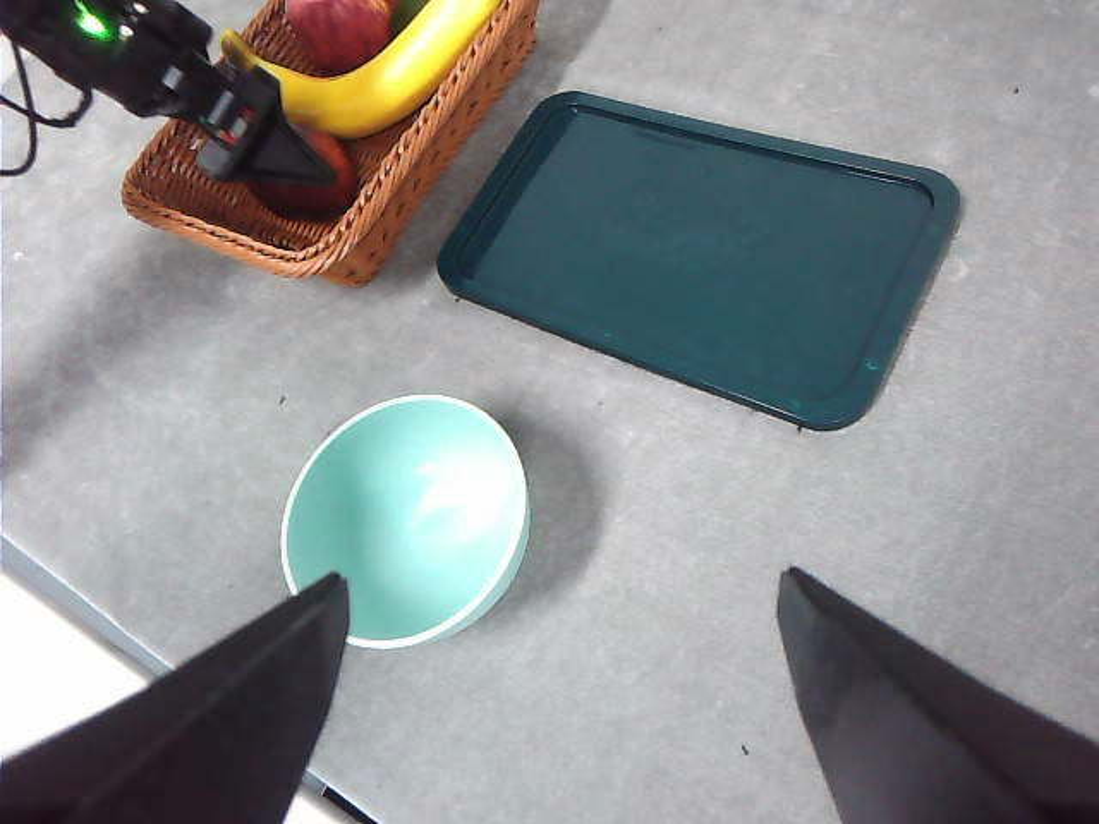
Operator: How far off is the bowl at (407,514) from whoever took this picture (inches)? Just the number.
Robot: 16
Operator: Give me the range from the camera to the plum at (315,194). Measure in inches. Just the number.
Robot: 19
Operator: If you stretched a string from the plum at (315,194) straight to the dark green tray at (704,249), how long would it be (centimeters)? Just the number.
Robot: 25
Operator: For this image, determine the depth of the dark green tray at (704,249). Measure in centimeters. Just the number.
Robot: 44
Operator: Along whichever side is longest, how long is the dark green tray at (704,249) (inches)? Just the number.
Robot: 11
